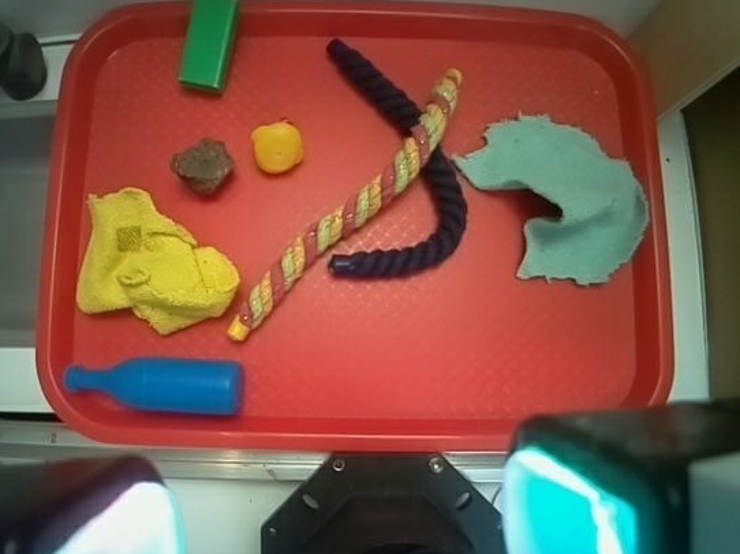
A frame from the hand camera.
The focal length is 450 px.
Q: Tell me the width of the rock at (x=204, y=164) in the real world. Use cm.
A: 3.3 cm
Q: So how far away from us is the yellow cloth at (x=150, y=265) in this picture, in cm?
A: 25.8 cm
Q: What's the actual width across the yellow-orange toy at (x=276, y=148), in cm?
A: 3.1 cm
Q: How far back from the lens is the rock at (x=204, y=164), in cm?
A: 27.4 cm
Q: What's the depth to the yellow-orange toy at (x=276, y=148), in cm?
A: 27.5 cm
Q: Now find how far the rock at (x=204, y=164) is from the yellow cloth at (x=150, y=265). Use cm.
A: 7.1 cm
